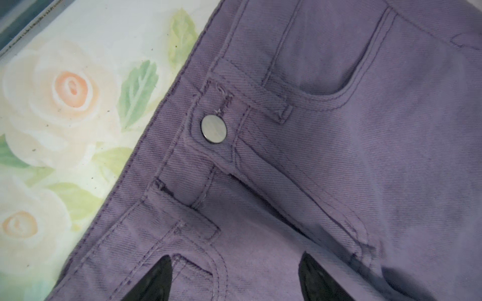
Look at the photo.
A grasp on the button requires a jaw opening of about 1.9 centimetres.
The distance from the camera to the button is 12.1 centimetres.
